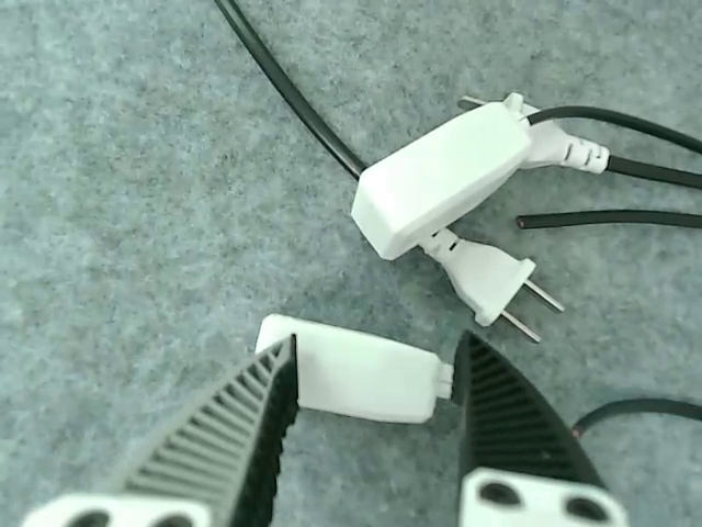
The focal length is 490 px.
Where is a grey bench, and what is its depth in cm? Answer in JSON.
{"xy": [133, 198], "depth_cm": 15.5}
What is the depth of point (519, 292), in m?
0.170
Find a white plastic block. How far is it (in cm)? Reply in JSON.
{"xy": [357, 384], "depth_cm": 13.0}
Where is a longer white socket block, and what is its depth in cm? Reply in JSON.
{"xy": [439, 181], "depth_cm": 13.5}
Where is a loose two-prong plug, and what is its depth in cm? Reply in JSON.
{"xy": [490, 283], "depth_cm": 15.5}
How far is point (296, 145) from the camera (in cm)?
16.5
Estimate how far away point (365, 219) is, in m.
0.144
